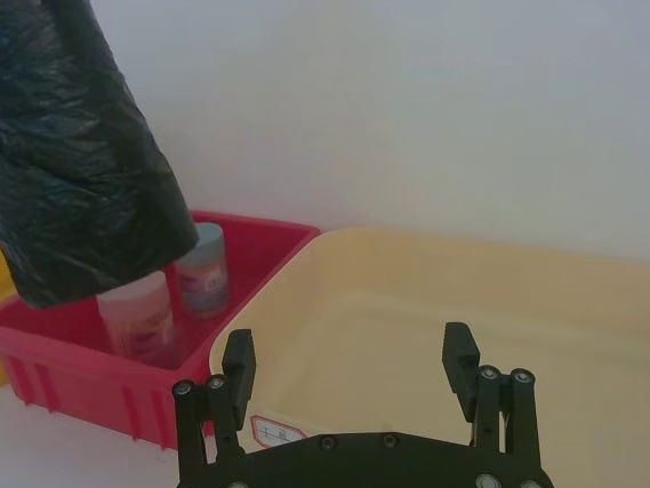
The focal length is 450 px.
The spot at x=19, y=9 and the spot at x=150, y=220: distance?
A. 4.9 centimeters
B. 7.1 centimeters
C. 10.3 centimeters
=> B. 7.1 centimeters
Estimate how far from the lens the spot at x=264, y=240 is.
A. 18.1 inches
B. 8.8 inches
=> A. 18.1 inches
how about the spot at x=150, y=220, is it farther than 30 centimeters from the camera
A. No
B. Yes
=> A. No
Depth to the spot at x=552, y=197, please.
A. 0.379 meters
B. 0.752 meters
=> A. 0.379 meters
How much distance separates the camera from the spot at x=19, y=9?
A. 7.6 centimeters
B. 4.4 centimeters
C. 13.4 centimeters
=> C. 13.4 centimeters
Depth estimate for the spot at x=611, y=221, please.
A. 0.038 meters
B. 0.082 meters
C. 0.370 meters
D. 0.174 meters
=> C. 0.370 meters
